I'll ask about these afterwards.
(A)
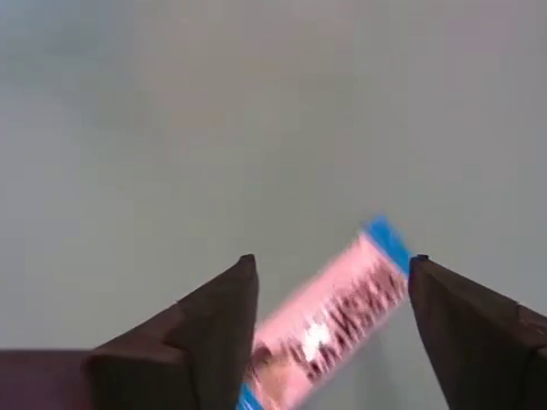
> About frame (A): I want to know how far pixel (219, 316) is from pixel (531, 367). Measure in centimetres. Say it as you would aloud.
five centimetres
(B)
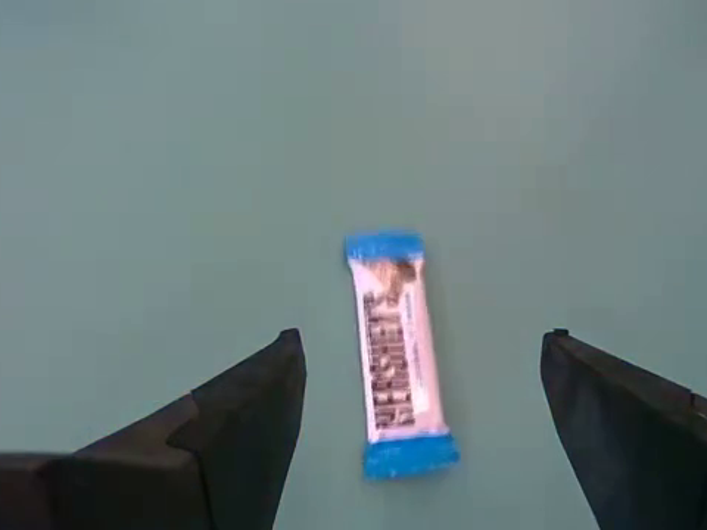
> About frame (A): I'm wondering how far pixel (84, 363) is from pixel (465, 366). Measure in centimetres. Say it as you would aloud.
seven centimetres
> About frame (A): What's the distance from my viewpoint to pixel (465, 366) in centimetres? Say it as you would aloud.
seven centimetres
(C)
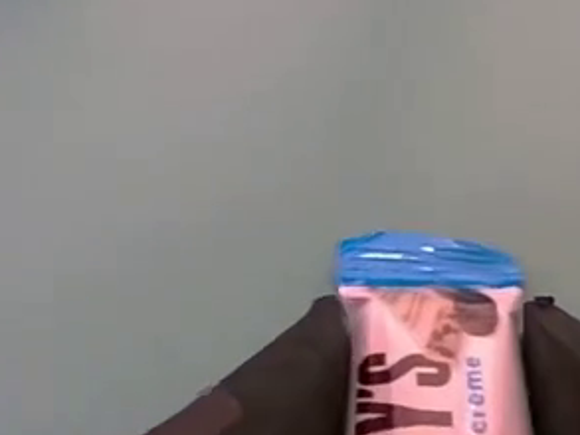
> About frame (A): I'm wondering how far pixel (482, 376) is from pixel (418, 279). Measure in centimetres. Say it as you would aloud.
three centimetres
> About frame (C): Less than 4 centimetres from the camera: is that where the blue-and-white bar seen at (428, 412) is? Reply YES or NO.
NO
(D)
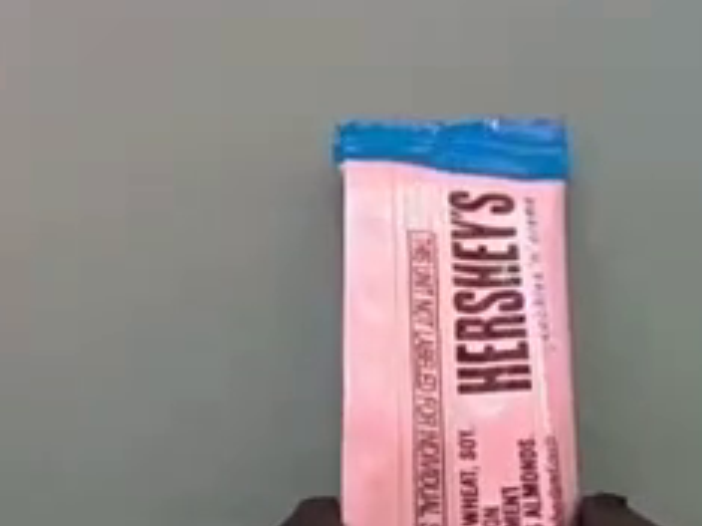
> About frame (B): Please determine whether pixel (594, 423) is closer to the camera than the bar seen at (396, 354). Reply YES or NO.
YES
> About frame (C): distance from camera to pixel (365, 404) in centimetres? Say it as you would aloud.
nine centimetres
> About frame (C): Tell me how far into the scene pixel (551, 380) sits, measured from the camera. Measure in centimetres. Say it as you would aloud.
nine centimetres
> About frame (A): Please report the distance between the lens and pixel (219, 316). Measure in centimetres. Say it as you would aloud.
seven centimetres
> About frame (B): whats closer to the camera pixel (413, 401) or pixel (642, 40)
pixel (413, 401)
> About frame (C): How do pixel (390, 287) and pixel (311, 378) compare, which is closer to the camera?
pixel (311, 378)
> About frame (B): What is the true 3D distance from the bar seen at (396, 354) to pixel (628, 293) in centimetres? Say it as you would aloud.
eleven centimetres
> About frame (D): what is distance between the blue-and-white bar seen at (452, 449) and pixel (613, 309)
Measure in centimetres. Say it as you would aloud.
four centimetres
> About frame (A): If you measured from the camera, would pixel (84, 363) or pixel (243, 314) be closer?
pixel (84, 363)
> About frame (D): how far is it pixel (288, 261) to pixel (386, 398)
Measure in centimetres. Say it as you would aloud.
four centimetres
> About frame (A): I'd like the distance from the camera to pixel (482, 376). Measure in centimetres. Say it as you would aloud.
seven centimetres
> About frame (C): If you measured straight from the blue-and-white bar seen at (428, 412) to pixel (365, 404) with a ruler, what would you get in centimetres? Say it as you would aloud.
one centimetre
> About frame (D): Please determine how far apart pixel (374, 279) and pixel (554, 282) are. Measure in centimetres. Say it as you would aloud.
two centimetres
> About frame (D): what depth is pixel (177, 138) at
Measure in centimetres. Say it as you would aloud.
fifteen centimetres
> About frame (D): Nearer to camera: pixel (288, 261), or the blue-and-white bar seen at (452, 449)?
the blue-and-white bar seen at (452, 449)
